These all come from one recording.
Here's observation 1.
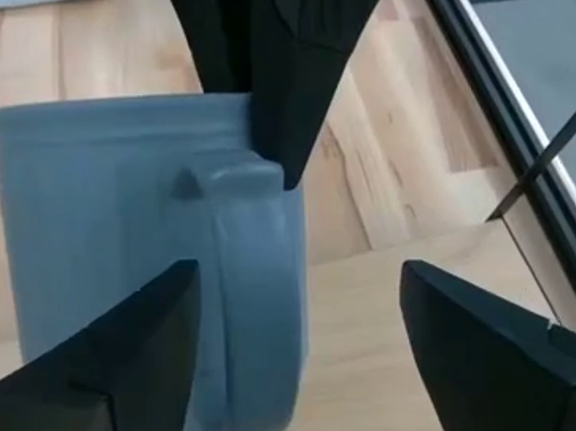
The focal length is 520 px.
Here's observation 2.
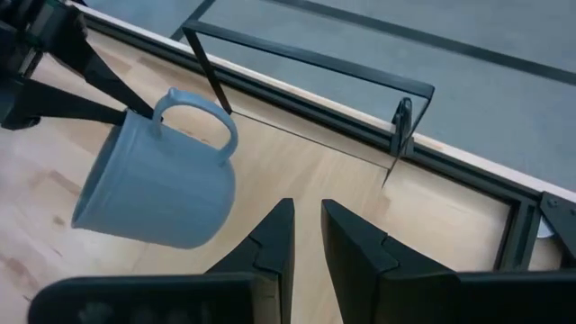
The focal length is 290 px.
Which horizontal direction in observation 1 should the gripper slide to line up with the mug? left
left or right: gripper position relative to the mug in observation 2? right
